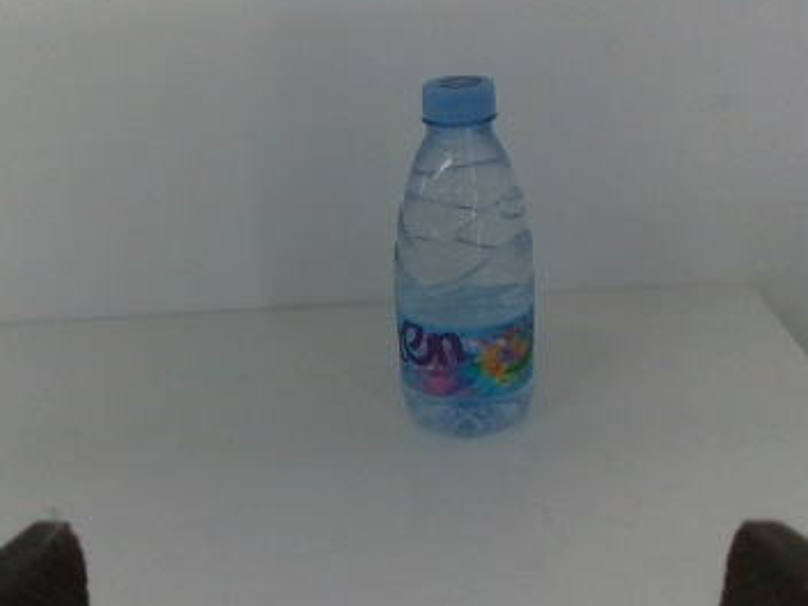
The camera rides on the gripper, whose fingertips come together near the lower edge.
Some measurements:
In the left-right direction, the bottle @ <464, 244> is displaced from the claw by 4 cm right.
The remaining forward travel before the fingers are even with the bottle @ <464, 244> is 34 cm.
